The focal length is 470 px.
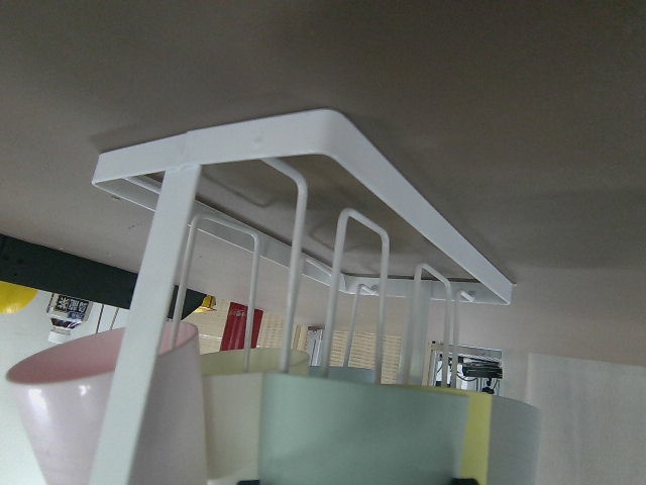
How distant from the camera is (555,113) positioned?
0.407ft

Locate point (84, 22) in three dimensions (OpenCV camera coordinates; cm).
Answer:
(-6.3, -5.8, 12.2)

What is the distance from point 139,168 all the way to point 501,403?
0.19 m

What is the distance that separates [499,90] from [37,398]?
0.19m

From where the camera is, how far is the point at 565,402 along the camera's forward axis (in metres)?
1.17

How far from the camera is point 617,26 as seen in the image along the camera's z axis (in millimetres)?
93

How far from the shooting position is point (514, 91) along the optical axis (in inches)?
4.66

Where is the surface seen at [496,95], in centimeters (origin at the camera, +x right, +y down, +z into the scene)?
(4.4, -3.9, 12.1)

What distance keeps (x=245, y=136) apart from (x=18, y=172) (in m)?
0.18

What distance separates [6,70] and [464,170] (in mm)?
158

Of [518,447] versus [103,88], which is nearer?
[103,88]

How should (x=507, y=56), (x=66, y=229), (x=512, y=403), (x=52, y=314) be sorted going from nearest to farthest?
(x=507, y=56) < (x=512, y=403) < (x=66, y=229) < (x=52, y=314)

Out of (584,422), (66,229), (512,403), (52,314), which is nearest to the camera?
(512,403)

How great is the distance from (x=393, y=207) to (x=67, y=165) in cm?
16.9

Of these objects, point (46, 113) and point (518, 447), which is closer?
point (46, 113)

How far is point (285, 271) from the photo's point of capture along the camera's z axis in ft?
1.32

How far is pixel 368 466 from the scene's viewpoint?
162 mm

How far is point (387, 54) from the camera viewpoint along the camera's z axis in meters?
0.11

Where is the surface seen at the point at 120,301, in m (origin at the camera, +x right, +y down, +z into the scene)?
(-0.255, 0.071, 0.590)

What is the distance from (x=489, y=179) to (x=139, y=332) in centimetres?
13.5

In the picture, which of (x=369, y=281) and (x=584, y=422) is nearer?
(x=369, y=281)

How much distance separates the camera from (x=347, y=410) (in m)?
0.17

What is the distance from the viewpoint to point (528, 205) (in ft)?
0.60
